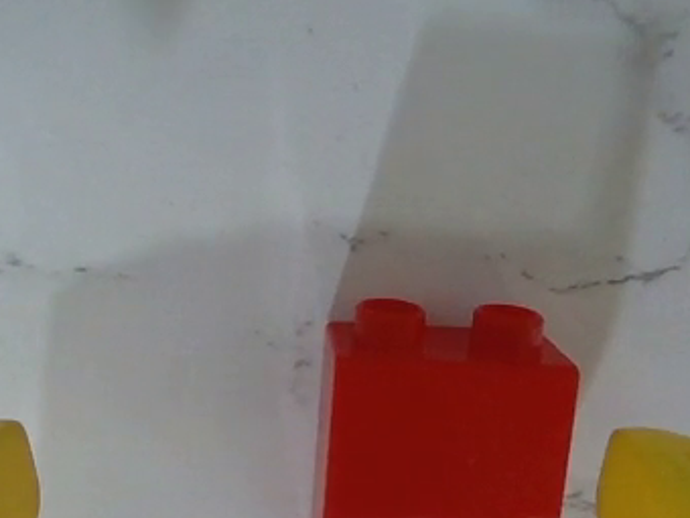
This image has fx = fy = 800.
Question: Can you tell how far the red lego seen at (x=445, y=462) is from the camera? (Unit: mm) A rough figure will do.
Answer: That's 104 millimeters.

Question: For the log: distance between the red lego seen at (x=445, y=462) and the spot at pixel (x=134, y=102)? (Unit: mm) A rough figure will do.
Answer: Looks like 62 millimeters.

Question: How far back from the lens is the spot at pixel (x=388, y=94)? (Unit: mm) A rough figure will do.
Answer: The camera is 107 millimeters from the spot at pixel (x=388, y=94).

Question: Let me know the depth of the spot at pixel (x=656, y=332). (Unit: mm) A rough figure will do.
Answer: Maybe 119 millimeters.

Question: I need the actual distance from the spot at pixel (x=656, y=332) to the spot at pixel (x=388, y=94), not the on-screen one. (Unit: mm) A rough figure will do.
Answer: That's roughly 53 millimeters.

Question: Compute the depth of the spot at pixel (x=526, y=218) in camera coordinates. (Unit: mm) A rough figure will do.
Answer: That's 113 millimeters.

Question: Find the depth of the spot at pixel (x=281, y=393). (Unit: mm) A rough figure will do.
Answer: 116 millimeters.

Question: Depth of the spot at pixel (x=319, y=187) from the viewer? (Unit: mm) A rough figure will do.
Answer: It's roughly 109 millimeters from the lens.

